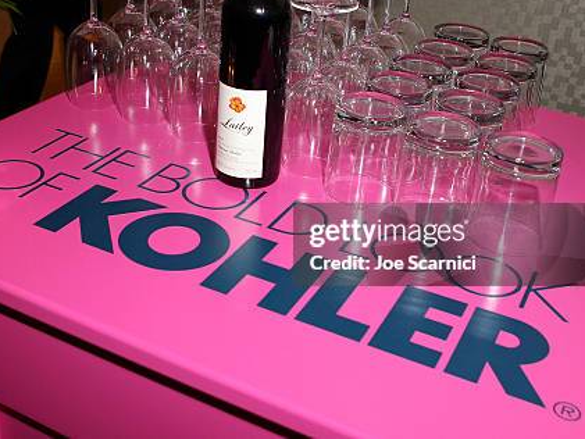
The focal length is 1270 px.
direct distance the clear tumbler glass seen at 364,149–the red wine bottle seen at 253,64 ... 0.2 meters
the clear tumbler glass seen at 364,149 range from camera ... 1.4 meters
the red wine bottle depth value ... 1.3 meters
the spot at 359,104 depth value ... 1.3 meters
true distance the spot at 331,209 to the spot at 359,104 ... 0.1 meters
